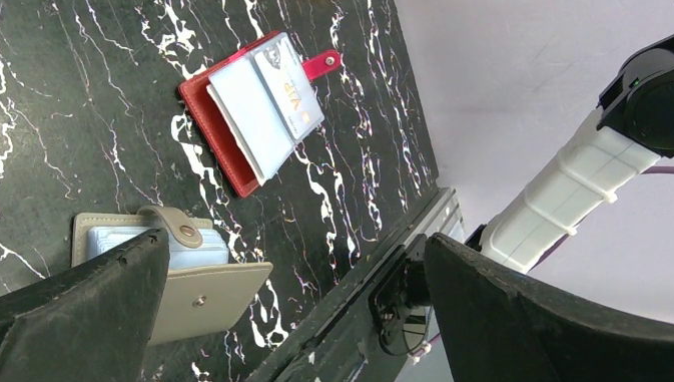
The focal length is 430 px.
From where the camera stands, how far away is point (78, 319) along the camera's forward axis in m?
0.086

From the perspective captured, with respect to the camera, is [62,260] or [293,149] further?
[293,149]

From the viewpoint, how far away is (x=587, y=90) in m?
0.680

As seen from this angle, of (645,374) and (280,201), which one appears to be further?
(280,201)

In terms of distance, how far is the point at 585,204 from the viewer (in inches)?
18.18

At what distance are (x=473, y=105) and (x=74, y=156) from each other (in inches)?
25.85

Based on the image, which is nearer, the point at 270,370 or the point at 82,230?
the point at 82,230

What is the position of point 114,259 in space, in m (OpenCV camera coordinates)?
(-0.058, 0.018, 0.107)

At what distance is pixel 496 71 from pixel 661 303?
0.466 m

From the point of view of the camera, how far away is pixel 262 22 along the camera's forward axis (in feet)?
1.392

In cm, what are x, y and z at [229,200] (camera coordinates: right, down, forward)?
(-9.0, 0.7, 35.5)

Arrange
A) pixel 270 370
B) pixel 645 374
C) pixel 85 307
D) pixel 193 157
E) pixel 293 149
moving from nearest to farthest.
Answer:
pixel 645 374 < pixel 85 307 < pixel 193 157 < pixel 270 370 < pixel 293 149

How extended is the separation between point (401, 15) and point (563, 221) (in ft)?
1.489

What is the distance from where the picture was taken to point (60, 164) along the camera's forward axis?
0.241 meters

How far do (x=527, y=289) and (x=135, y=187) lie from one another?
258mm

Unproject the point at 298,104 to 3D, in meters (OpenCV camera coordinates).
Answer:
(-0.037, -0.083, 0.415)

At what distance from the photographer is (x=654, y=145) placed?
0.403m

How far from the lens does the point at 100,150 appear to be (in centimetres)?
26.4

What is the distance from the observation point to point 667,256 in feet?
2.353

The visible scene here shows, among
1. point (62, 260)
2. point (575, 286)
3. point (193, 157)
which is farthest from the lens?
point (575, 286)

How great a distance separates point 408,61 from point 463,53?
9.0 cm

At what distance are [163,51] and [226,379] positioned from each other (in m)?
0.255

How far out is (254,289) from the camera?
0.954ft
